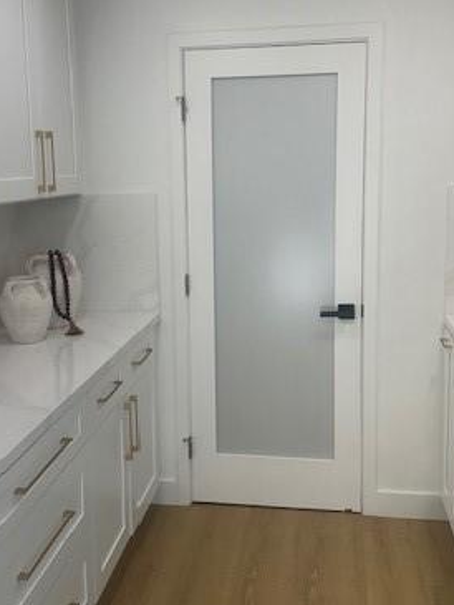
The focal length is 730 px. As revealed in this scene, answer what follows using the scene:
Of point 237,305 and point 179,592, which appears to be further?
point 237,305

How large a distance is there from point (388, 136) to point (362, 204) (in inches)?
11.8

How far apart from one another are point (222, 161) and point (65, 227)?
779 mm

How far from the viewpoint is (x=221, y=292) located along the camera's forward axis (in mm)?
3257

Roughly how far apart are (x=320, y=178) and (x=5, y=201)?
1.33 m

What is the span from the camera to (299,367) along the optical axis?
326 cm

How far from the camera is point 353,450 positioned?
3.28 meters

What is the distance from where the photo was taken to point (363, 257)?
3114mm

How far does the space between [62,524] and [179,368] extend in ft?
4.19

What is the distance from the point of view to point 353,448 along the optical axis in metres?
3.27

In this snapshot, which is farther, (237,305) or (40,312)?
(237,305)

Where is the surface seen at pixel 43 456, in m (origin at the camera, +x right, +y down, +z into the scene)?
(-0.49, 0.41, 1.98)

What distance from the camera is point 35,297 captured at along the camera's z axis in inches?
107

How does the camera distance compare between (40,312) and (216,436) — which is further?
(216,436)

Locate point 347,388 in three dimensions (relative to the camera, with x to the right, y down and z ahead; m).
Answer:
(0.52, 0.37, 3.23)

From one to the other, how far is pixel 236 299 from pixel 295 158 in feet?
2.20

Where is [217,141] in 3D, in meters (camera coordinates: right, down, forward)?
(-0.04, -0.70, 3.12)

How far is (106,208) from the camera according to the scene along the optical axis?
3.23 metres

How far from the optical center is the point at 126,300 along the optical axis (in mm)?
3294

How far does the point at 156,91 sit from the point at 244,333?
44.5 inches

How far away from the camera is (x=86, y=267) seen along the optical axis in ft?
10.8
